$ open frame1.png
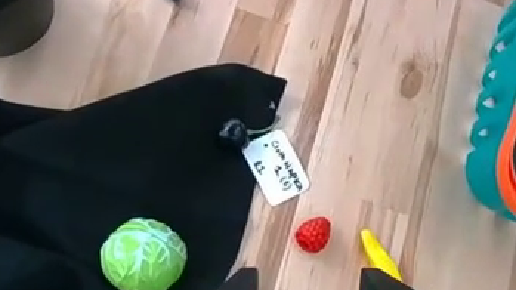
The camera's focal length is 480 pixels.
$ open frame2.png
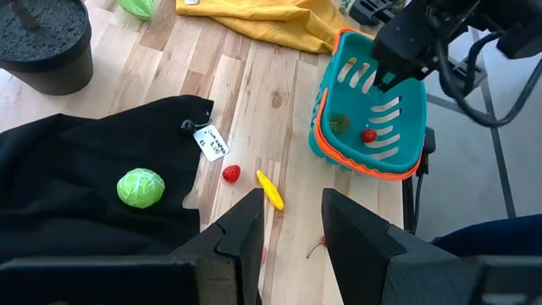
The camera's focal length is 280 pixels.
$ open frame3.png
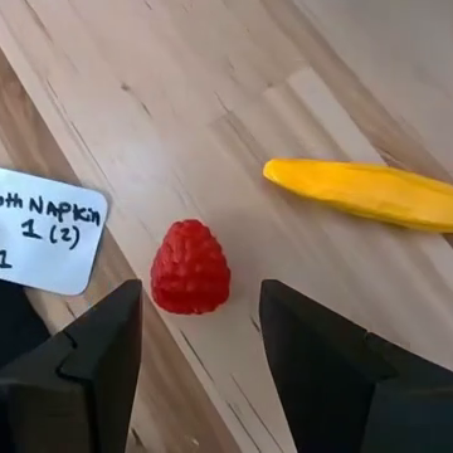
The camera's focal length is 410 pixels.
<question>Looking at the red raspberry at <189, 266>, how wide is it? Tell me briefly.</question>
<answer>About 0.9 inches.</answer>
